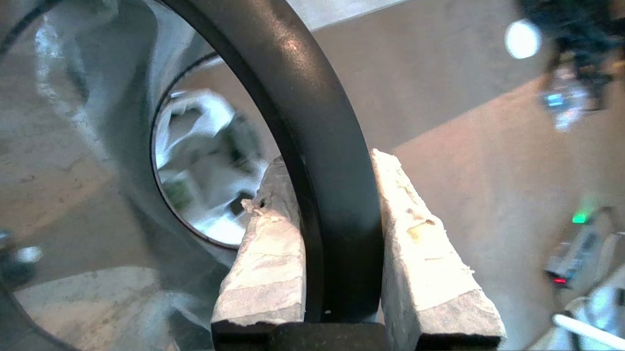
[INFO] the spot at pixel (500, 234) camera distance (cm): 105
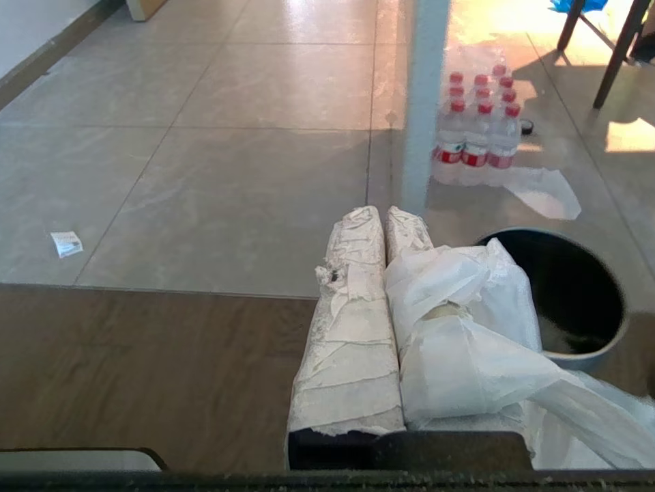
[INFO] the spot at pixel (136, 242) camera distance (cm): 106
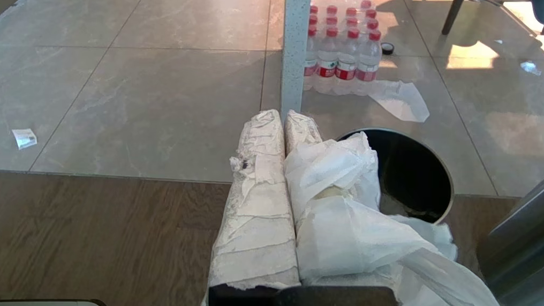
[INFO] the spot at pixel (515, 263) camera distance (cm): 75
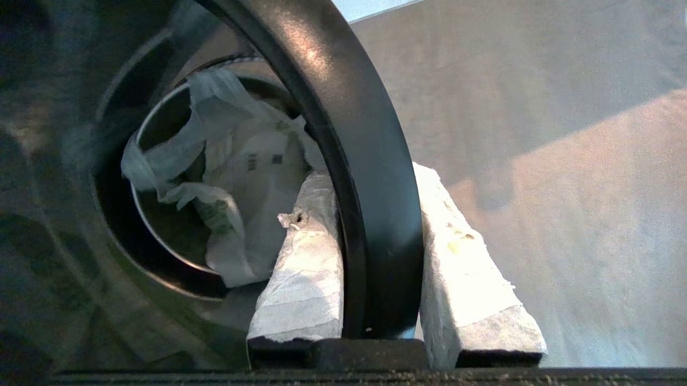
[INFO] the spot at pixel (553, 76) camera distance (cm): 80
